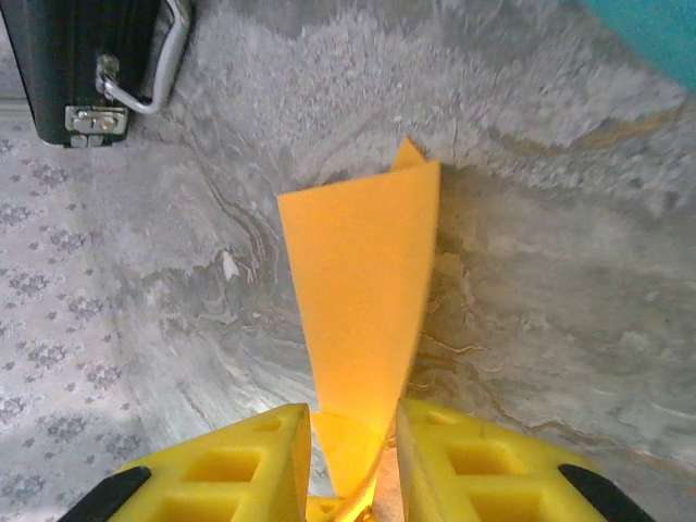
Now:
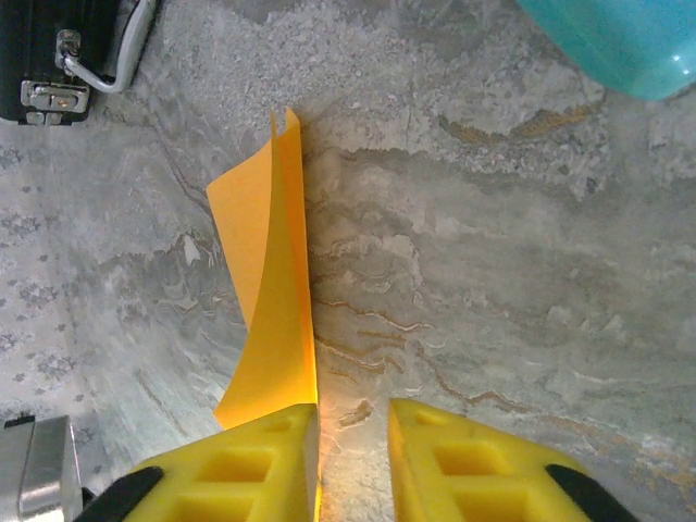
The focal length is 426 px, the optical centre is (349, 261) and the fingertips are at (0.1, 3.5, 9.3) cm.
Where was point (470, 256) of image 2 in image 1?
[528, 275]
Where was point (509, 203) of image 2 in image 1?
[572, 220]
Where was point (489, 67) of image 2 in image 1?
[546, 75]
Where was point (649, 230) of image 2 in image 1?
out of view
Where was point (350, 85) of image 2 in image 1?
[391, 98]
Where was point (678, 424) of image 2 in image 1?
out of view
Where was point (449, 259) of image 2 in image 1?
[504, 279]
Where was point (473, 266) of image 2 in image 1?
[532, 287]
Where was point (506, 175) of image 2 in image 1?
[567, 190]
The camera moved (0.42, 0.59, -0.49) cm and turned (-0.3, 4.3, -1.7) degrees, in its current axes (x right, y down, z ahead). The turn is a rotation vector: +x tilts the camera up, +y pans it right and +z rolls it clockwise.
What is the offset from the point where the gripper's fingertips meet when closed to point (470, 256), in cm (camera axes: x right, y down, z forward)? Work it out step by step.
Match in image 1: (528, 275)
Lens distortion: small
With the camera's turn undone = (528, 275) rotated by (0.3, -4.3, 1.7) degrees = (491, 277)
Shift in x = 491 - 470 = 21 px
Pixels from centre = 491 - 349 = 142 px
Depth = (focal length × move right - pixels from centre × move ahead) / shift = (426 × 0.42 - 142 × (-0.49)) / 21 = (178.92 - (-69.58)) / 21 = 248.5 / 21 = 11.8 cm
Right of the camera = (x - centre x) × depth / focal length = (470 - 349) × 11.8 / 426 = 3.4 cm
Down from the camera = (y - centre y) × depth / focal length = (256 - 261) × 11.8 / 426 = -0.1 cm
From the fingertips = (right, down, depth) - fingertips = (3.4, -0.1, 11.8) - (0.1, 3.5, 9.3) = (3.3, -3.6, 2.5) cm
Would closing now pinch that exact spot? no
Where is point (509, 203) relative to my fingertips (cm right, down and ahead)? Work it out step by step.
Match in image 1: (572, 220)
Lens distortion: small
With the camera's turn undone = (572, 220) rotated by (0.3, -4.3, 1.7) degrees = (534, 225)
Shift in x = 534 - 509 = 25 px
Pixels from centre = 534 - 349 = 185 px
Depth = (focal length × move right - pixels from centre × move ahead) / shift = (426 × 0.42 - 185 × (-0.49)) / 25 = (178.92 - (-90.65)) / 25 = 269.57 / 25 = 10.8 cm
Right of the camera = (x - centre x) × depth / focal length = (509 - 349) × 10.8 / 426 = 4.1 cm
Down from the camera = (y - centre y) × depth / focal length = (203 - 261) × 10.8 / 426 = -1.5 cm
From the fingertips = (right, down, depth) - fingertips = (4.1, -1.5, 10.8) - (0.1, 3.5, 9.3) = (4.0, -5.0, 1.5) cm
Would closing now pinch that exact spot? no
